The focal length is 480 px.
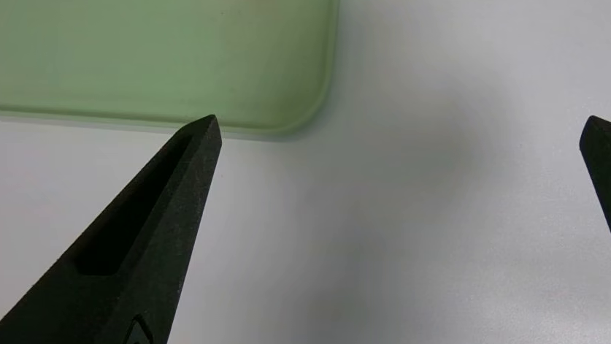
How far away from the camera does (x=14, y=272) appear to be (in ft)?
1.077

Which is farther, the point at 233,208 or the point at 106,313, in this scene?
the point at 233,208

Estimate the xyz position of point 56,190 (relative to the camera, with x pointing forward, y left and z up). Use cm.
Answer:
(32.1, 15.8, -1.1)

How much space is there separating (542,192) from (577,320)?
6.4 centimetres

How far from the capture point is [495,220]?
0.768ft

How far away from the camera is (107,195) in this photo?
1.013 feet

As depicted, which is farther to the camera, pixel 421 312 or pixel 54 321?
pixel 421 312

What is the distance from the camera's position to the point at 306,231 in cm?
26.6

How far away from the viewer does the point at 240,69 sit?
28.2cm

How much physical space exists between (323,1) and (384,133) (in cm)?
8.4

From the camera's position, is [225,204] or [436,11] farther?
[225,204]

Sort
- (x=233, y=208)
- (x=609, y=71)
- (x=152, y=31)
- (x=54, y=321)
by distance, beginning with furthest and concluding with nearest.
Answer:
(x=152, y=31) → (x=233, y=208) → (x=609, y=71) → (x=54, y=321)

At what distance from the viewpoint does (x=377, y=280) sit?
9.93 inches

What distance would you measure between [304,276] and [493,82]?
0.146 metres

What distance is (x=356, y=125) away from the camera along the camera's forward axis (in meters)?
0.260

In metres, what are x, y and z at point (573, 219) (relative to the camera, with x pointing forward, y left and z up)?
(0.222, -0.133, -0.024)

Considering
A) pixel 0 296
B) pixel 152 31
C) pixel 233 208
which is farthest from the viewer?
pixel 0 296

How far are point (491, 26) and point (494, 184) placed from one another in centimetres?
8.3

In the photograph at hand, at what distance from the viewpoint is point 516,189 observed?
0.231m

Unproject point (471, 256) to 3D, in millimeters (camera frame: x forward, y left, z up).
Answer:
(237, -86, -44)

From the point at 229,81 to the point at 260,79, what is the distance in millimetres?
19

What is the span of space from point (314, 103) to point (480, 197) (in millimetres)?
104

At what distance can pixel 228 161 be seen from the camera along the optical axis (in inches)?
11.16
